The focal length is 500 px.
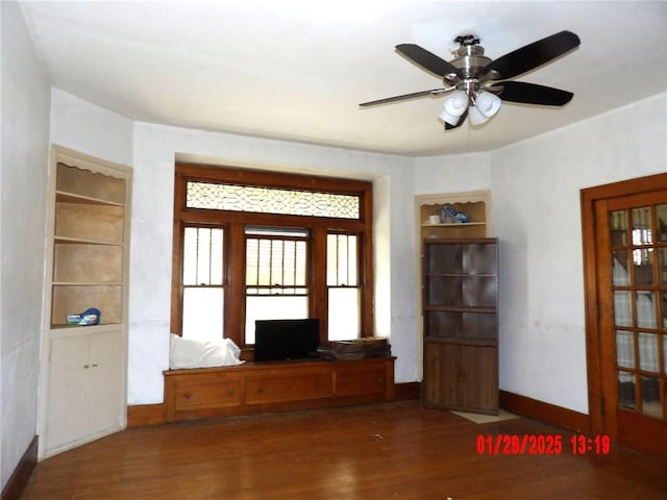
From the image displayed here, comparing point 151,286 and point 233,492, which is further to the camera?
point 151,286

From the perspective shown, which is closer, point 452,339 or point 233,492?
point 233,492

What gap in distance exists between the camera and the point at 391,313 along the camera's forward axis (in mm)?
5719

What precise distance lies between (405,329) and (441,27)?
3.64 meters

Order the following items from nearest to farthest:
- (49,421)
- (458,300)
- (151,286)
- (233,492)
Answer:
1. (233,492)
2. (49,421)
3. (151,286)
4. (458,300)

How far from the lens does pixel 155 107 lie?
435 centimetres

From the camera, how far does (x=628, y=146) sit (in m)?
4.14

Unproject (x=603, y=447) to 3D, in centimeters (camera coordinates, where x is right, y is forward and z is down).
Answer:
(224, 411, 163)

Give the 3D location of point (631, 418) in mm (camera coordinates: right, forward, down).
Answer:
(2456, 4105, 1389)

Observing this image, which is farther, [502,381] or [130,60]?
[502,381]

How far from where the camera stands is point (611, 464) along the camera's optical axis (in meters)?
3.77

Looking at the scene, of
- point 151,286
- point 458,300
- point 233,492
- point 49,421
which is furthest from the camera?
point 458,300

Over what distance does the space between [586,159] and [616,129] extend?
14.4 inches

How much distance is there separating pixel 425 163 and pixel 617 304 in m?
2.63

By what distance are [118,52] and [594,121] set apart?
394cm

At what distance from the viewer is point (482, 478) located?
3453 mm

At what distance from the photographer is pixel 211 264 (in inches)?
212

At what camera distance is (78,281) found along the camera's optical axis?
4.38 metres

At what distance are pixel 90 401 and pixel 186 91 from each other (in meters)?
2.69

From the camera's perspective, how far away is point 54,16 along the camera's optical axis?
286cm

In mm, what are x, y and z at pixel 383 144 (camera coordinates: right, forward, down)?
(540, 5430, -1155)

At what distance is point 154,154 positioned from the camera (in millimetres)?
4816

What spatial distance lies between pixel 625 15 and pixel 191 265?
428cm
